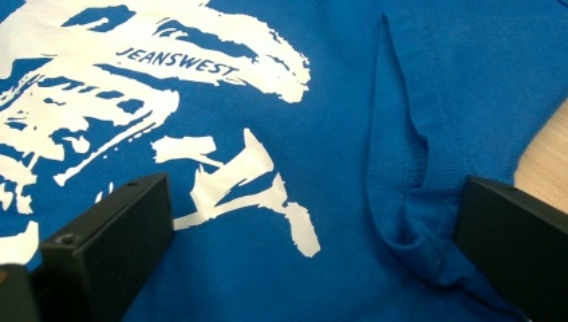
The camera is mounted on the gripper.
the depth at pixel [153, 200]? Answer in cm.
7.5 cm.

Camera distance of pixel [527, 177]? Answer in cm.
8.9 cm.

Based on this photo, what's the distance between pixel [322, 62] and pixel [28, 61]? Answer in cm.
11.5 cm.

Which has the lower depth value, pixel [322, 62] or pixel [351, 301]?
Pixel [351, 301].

What's the distance to pixel [215, 75] from the camera position? Answer in cm.
10.7 cm.

What depth does the camera see pixel [348, 172] at? Answer in cm.
8.9 cm.

distance camera pixel [28, 61]
Answer in cm.
11.4 cm.

